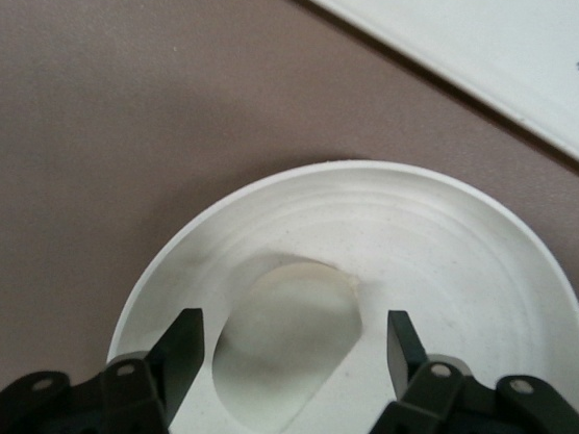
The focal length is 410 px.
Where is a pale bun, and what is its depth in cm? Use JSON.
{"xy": [285, 330], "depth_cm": 15.5}
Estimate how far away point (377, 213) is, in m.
0.168
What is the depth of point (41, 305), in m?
0.166
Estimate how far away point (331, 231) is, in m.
0.166
